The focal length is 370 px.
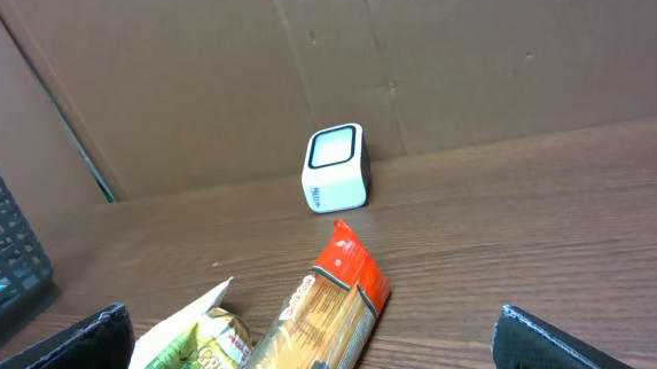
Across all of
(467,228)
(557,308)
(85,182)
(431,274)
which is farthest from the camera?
(85,182)

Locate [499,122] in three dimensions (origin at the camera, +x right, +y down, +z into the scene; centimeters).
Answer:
(25.5, -9.4, 56.8)

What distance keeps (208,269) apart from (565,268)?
0.42 metres

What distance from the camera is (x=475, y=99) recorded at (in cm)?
56.4

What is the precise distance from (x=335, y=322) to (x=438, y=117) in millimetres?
406

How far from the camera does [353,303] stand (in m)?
0.32

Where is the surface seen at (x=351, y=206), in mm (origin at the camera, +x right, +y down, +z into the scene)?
(32, 32, 535)

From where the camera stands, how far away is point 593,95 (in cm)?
51.1

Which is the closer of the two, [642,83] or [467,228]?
[467,228]

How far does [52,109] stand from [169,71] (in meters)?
0.49

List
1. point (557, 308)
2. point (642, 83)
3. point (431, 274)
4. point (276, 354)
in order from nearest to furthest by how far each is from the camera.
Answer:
1. point (276, 354)
2. point (557, 308)
3. point (431, 274)
4. point (642, 83)

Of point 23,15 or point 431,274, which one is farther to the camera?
point 23,15

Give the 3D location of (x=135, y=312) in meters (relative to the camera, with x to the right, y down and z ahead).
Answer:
(-0.254, 0.168, 0.474)

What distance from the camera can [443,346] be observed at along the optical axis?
0.29 meters

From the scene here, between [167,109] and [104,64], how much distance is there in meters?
0.18

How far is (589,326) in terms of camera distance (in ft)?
0.90

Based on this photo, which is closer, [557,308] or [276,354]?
[276,354]

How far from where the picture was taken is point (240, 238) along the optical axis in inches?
22.32

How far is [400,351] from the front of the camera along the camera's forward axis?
0.30 m

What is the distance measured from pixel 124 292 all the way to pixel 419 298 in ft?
1.41

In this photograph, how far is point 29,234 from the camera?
0.56 meters

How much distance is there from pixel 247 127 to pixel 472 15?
441 millimetres

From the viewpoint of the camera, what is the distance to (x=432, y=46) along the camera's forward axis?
0.55 meters
